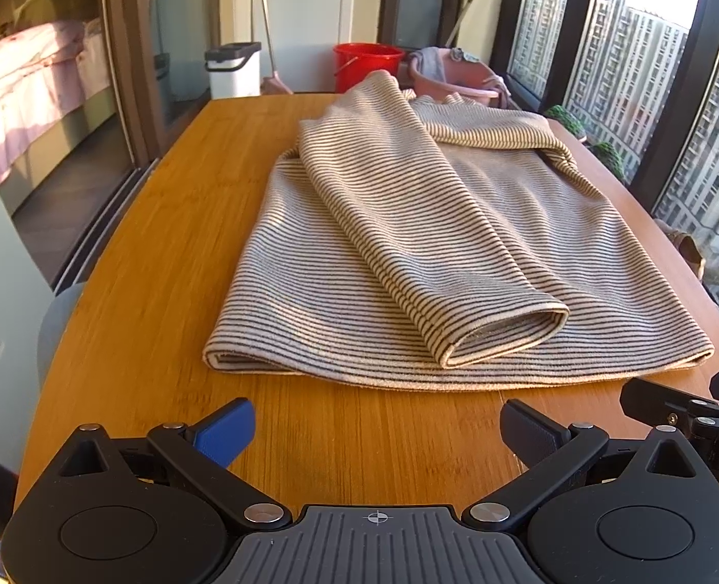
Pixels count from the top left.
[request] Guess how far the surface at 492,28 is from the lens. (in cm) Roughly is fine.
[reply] About 159 centimetres
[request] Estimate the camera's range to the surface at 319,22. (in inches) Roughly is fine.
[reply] About 62 inches
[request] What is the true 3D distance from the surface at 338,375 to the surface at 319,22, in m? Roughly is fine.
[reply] About 2.00 metres
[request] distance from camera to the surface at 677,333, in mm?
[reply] About 199 millimetres
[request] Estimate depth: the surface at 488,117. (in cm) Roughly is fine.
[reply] About 38 centimetres
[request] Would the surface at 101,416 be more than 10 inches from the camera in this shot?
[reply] Nope
